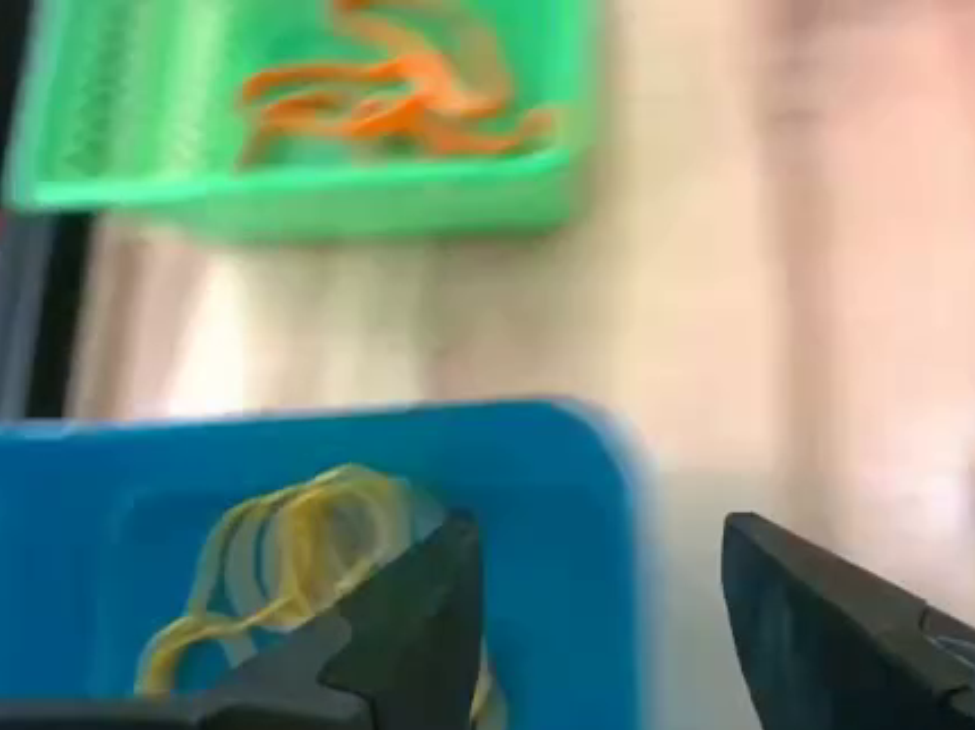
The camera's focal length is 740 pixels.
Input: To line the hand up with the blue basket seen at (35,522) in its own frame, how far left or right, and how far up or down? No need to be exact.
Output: left by 15 centimeters; down by 4 centimeters
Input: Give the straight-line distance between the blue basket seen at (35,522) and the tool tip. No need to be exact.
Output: 18 centimeters
